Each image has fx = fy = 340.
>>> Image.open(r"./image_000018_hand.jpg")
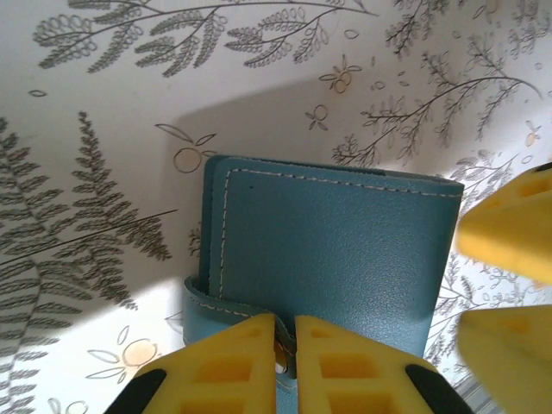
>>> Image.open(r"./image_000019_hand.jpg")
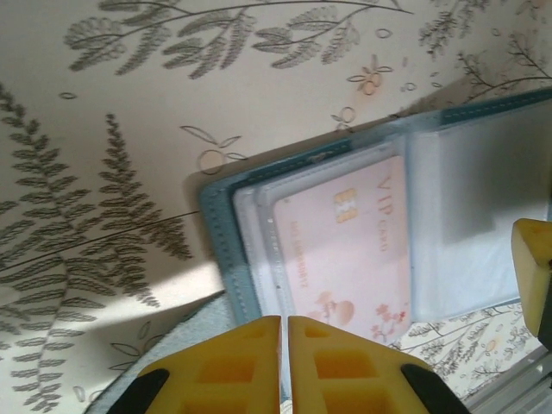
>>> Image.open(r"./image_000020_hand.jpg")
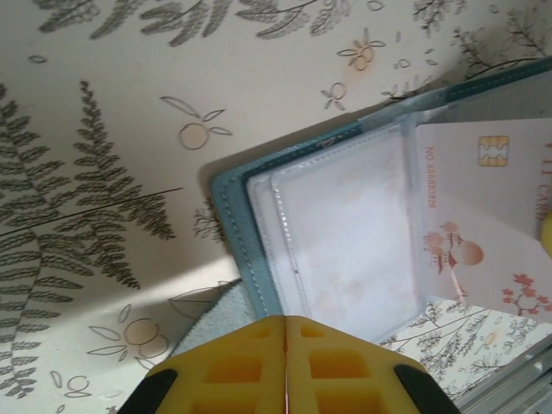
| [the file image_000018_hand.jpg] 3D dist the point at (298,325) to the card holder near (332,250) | 21 mm |
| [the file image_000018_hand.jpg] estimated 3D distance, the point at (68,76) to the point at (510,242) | 147 mm |
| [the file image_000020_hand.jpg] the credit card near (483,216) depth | 121 mm |
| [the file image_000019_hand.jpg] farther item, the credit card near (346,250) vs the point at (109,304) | the credit card near (346,250) |
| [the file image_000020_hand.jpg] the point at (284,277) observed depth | 118 mm |
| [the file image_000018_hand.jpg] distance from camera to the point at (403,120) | 146 mm |
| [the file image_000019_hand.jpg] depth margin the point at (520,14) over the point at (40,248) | 53 mm |
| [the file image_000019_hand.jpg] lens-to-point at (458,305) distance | 158 mm |
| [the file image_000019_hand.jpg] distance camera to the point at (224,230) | 107 mm |
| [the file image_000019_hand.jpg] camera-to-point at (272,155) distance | 113 mm |
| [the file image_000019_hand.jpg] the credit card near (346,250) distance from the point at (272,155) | 46 mm |
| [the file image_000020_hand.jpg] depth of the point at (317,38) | 107 mm |
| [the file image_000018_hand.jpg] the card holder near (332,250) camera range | 89 mm |
